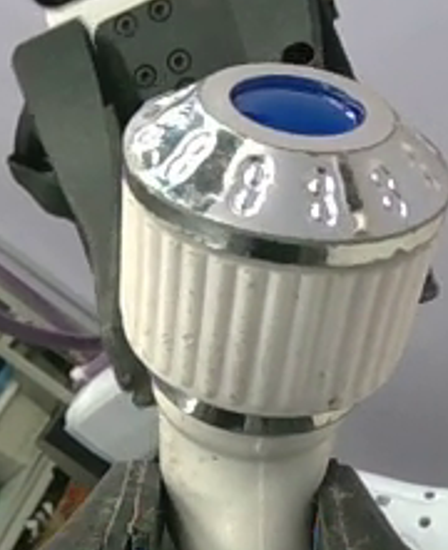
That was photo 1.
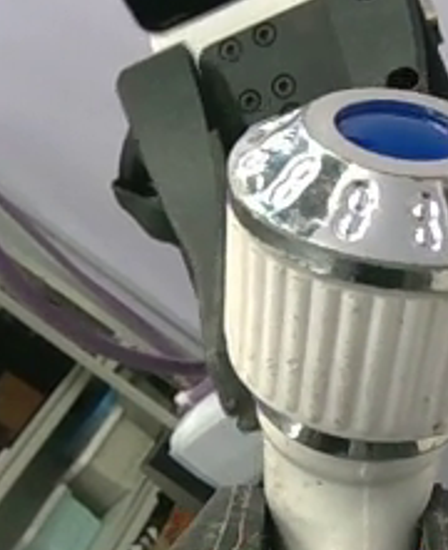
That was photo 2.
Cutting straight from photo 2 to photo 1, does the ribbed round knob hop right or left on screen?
left

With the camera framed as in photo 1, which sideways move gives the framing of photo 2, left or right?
left

